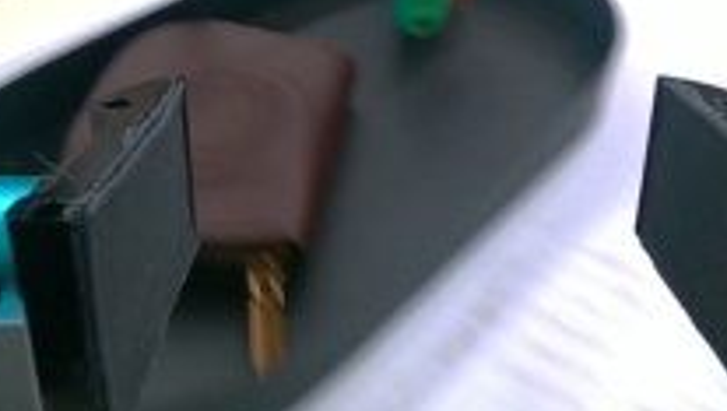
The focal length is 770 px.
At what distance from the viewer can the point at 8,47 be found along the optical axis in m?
0.344

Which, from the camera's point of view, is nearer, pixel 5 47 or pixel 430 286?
pixel 430 286

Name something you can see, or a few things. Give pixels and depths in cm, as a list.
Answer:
- brown pouch [251,138]: 25.1 cm

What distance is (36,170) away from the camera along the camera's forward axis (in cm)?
27.5

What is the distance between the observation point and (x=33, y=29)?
358 millimetres

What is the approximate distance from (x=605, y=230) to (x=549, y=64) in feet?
0.311

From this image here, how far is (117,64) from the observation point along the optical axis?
0.280 meters

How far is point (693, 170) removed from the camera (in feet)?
0.321

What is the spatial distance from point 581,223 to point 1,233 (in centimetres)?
22.1

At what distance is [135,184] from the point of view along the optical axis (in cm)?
8.6

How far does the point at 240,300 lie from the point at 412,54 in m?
0.147

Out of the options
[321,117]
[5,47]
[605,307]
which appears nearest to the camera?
[605,307]

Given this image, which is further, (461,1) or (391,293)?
(461,1)

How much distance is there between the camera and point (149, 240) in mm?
91

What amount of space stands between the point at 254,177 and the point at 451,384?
86 millimetres

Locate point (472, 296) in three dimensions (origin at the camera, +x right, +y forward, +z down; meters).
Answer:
(0.034, 0.245, 0.028)

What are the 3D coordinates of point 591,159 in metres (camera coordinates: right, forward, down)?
(0.087, 0.291, -0.018)

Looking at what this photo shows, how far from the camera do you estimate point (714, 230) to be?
0.308 ft
